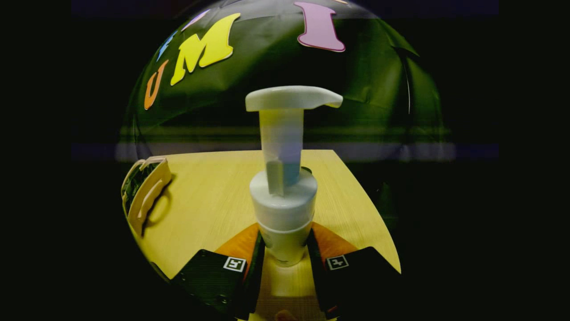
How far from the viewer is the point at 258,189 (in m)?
0.087

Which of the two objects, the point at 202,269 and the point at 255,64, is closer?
the point at 202,269

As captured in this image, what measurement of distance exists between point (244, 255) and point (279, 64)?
1.996 feet

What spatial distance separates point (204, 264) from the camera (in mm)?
63

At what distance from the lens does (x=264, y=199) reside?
0.081 m

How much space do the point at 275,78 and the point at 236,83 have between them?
0.152 metres

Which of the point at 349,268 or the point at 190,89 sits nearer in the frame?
the point at 349,268

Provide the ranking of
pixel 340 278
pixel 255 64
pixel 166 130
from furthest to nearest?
pixel 166 130
pixel 255 64
pixel 340 278

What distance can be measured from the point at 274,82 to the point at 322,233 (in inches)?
22.11

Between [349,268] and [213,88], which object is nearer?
[349,268]

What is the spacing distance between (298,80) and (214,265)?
2.005 ft

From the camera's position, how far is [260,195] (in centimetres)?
8.3

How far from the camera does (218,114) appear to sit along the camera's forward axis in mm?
521

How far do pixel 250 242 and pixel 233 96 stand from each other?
1.894 feet

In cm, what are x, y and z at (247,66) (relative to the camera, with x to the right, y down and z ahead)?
(-12.8, -45.5, 39.1)

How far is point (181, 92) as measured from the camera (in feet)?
1.425

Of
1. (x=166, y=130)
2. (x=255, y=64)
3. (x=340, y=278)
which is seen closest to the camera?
(x=340, y=278)

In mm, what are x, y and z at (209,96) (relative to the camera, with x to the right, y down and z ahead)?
(-301, -364, 466)

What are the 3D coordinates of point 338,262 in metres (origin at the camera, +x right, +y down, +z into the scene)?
(0.033, 0.060, 0.067)

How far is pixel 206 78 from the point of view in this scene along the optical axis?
1.337 ft

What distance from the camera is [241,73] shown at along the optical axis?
0.411 metres

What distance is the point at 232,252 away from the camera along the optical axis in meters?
0.086

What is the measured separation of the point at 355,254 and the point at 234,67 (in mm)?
648
